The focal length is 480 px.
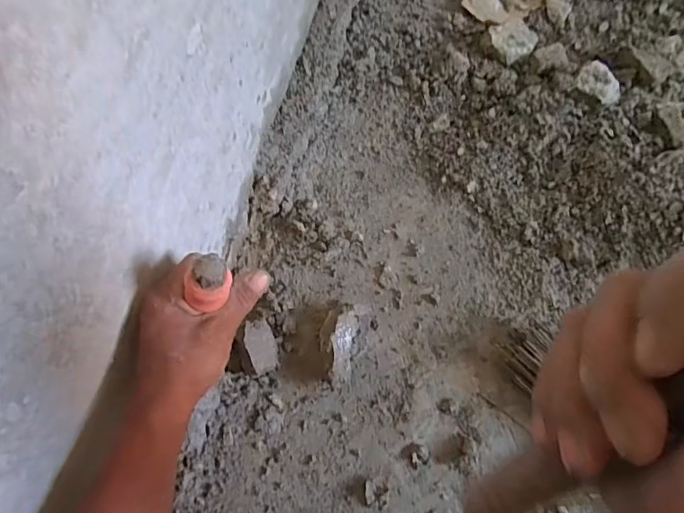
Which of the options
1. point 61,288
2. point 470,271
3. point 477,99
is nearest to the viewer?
point 61,288

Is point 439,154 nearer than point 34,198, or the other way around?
point 34,198

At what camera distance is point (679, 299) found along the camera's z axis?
0.130 metres

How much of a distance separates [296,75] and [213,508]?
48.7 centimetres

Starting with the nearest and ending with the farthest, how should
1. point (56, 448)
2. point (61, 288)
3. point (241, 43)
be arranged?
point (61, 288) < point (56, 448) < point (241, 43)

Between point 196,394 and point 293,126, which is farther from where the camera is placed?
point 293,126

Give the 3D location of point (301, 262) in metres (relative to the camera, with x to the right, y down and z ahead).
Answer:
(-0.046, 0.006, 0.554)

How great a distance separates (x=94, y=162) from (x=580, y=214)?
47.6cm

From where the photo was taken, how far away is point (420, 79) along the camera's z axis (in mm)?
610

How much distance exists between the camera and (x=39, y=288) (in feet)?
0.876

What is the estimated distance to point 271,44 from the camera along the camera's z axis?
505mm

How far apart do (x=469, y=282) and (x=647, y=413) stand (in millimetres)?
404

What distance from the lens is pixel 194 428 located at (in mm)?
491

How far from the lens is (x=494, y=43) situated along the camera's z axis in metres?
0.599

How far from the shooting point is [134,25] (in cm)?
29.0

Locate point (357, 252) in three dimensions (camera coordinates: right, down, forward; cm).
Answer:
(1.7, -0.5, 55.2)

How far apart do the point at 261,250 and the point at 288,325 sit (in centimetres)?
9.7

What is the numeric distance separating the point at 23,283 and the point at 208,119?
8.28 inches

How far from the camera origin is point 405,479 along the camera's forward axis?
0.480 m

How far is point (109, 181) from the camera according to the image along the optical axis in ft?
0.991

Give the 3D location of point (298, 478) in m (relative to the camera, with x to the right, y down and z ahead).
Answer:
(-0.043, 0.219, 0.489)

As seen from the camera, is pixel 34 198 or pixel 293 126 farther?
pixel 293 126

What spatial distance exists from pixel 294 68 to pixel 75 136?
37.9cm
